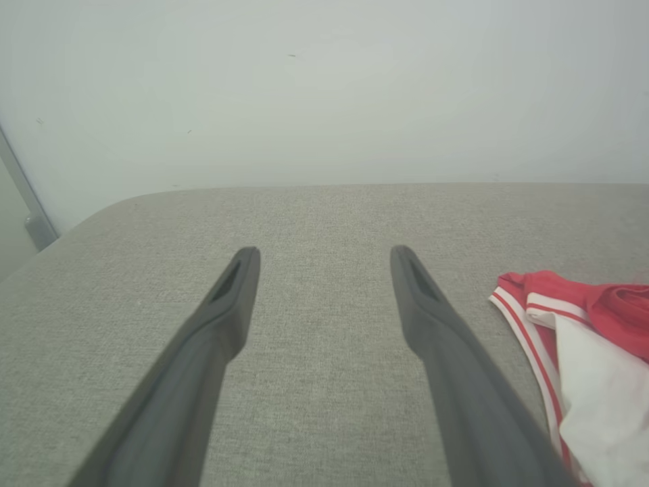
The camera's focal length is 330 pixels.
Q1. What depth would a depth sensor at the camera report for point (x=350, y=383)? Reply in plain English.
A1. 8.3 inches, roughly.

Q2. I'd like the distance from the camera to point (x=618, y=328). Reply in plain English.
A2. Around 7.4 inches.

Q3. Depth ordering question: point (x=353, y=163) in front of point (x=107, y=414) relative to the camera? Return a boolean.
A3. False

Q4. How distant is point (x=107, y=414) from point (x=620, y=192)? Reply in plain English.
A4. Estimated: 22.8 inches.

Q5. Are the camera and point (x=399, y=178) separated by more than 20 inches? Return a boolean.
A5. True

